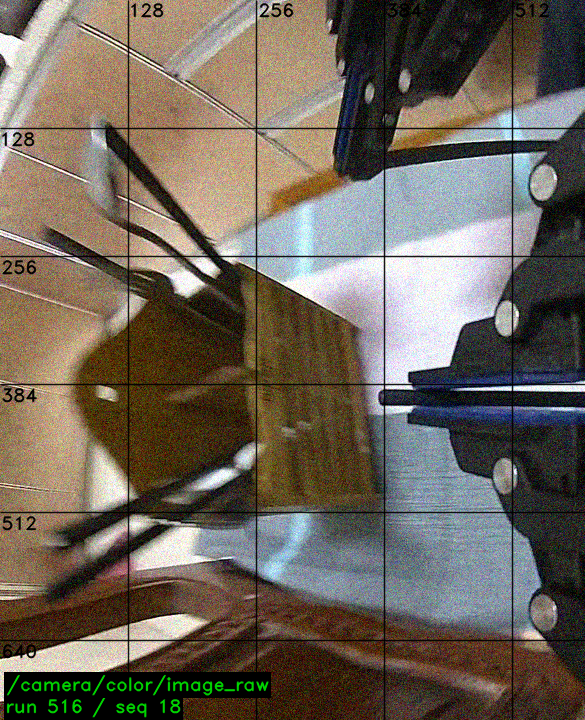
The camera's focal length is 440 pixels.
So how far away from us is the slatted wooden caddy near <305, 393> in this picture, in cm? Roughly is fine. I'd say 27 centimetres.
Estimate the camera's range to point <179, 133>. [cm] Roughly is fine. Depth: 84 centimetres.
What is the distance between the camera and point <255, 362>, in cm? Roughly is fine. I'd estimate 24 centimetres.
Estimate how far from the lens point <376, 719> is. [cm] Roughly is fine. About 13 centimetres from the camera.
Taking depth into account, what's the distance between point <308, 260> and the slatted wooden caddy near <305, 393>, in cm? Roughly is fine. Around 17 centimetres, point to point.
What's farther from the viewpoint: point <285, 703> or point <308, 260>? It would be point <308, 260>.
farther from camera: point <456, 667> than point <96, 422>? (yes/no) no
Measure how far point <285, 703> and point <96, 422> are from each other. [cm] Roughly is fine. The distance is about 17 centimetres.
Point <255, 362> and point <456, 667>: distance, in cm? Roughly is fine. Estimated: 19 centimetres.
